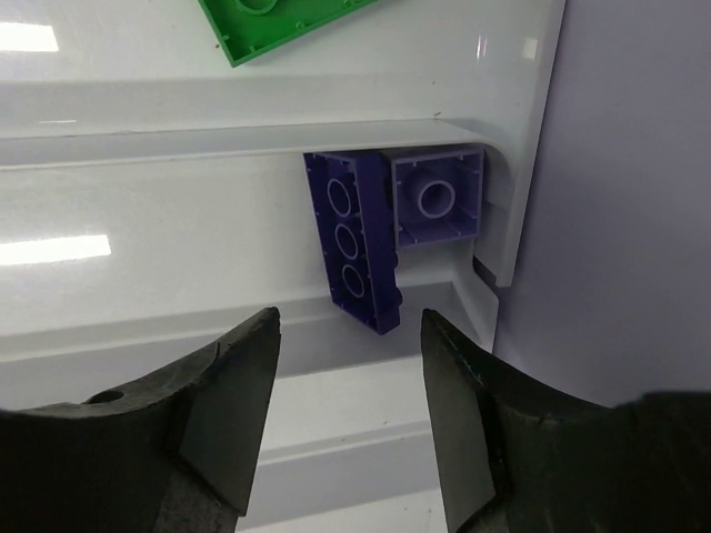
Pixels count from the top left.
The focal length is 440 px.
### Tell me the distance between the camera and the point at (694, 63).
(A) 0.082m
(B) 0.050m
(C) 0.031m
A

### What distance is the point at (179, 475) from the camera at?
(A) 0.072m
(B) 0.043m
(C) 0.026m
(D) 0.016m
A

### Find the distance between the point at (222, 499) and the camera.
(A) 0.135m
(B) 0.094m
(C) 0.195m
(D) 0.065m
B

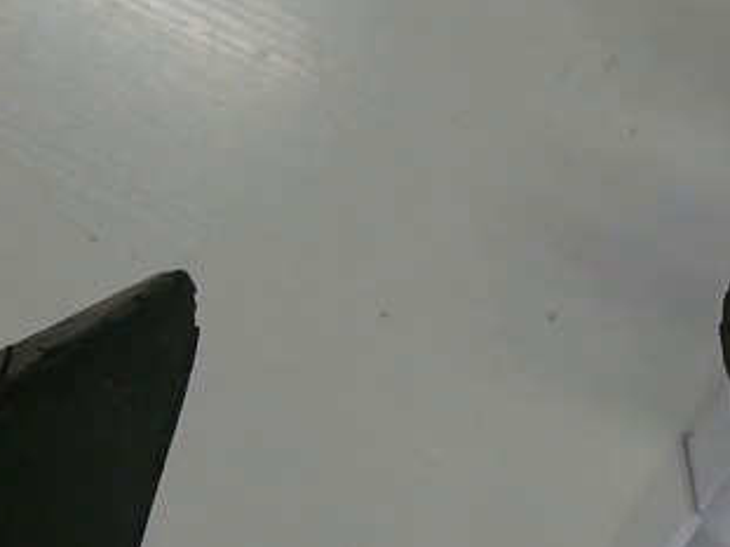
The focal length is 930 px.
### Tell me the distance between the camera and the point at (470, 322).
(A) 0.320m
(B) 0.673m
A

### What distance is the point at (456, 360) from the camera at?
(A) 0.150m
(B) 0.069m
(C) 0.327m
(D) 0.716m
C

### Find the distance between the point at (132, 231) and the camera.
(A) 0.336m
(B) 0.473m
A

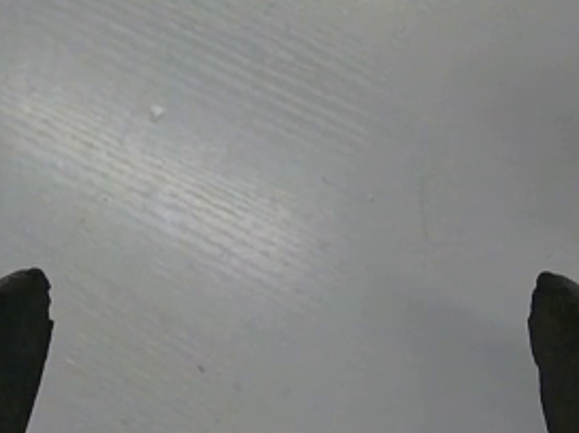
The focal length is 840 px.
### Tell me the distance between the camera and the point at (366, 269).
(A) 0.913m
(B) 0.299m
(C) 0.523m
B

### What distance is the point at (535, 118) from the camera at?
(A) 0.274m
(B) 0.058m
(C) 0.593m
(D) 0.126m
A

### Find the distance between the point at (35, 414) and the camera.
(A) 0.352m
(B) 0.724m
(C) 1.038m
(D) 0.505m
A

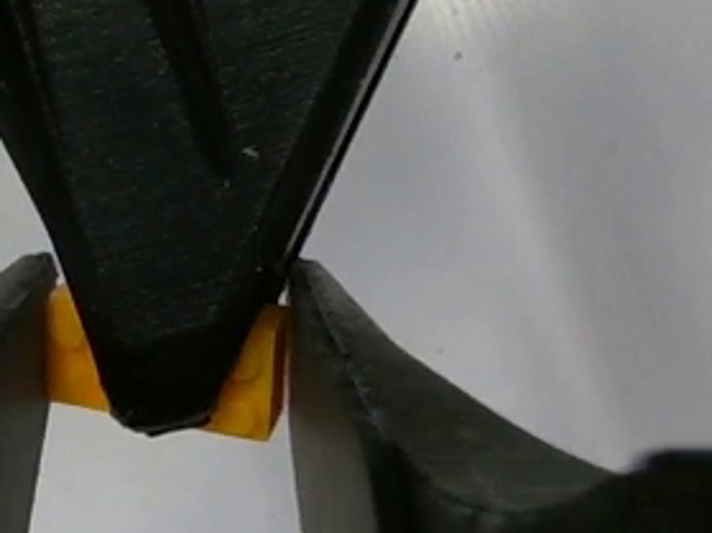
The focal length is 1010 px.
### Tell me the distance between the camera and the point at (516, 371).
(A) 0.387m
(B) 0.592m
A

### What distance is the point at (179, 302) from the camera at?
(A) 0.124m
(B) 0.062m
A

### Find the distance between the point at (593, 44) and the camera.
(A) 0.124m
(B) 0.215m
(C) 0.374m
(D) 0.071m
C

